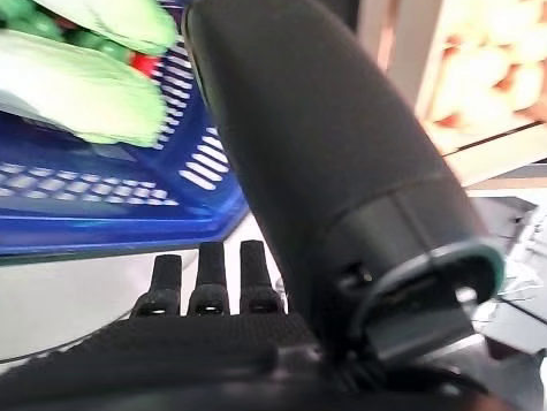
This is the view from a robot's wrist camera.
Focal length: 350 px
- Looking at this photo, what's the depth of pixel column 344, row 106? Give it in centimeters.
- About 6.3 centimeters.
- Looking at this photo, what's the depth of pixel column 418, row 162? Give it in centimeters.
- About 5.8 centimeters.
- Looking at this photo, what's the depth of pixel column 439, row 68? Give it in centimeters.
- About 41.3 centimeters.
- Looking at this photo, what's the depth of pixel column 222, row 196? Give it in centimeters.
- About 45.4 centimeters.
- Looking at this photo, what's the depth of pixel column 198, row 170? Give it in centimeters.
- About 47.5 centimeters.
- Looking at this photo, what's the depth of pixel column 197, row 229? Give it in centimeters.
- About 41.7 centimeters.
